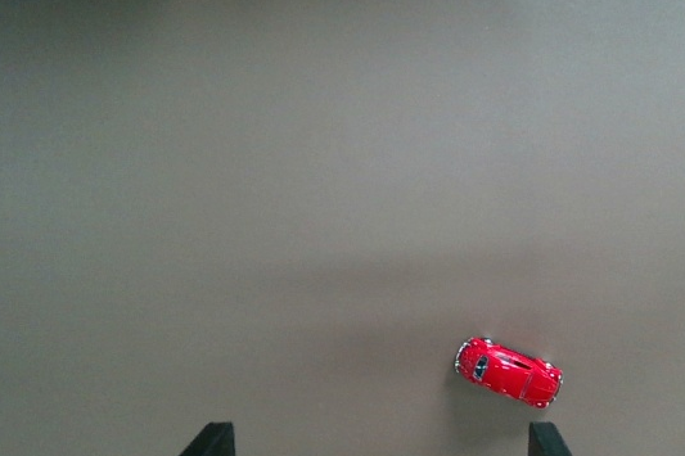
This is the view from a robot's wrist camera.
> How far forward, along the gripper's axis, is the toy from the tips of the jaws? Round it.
33 cm
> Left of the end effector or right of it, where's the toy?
right
